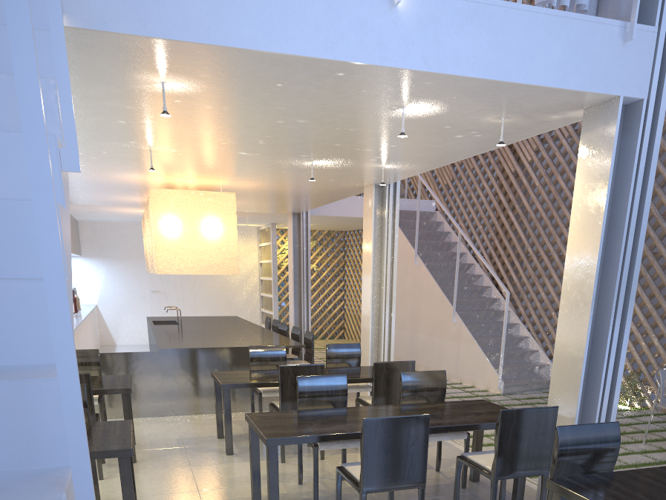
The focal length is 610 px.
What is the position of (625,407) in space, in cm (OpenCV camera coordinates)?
(181, 91, 368)

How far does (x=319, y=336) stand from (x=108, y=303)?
2.40 meters

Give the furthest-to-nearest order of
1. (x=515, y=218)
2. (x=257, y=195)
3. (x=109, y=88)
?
(x=515, y=218), (x=257, y=195), (x=109, y=88)

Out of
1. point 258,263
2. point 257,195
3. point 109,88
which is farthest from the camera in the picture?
point 258,263

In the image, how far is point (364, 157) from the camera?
289cm

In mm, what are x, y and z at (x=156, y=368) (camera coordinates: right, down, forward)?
(-960, 611, 3343)

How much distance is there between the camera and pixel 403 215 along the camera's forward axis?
5.79m

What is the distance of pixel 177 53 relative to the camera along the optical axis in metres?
1.64

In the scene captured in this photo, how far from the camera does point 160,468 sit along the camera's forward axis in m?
2.39

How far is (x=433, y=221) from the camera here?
592 cm

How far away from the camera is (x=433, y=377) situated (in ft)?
7.75

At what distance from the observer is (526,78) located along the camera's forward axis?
181 centimetres

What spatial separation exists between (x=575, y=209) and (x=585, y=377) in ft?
1.66

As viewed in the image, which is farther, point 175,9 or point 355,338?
point 355,338

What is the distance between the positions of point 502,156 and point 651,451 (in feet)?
9.78

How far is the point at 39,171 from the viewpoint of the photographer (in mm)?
537

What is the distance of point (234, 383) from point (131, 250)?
15.3 feet

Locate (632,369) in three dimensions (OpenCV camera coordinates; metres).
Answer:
(1.87, 0.70, 3.80)

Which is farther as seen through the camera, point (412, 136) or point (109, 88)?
point (412, 136)

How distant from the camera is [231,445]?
102 inches

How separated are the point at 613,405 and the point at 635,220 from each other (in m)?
0.55

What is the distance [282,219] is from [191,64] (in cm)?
447

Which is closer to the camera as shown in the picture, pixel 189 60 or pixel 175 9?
pixel 175 9
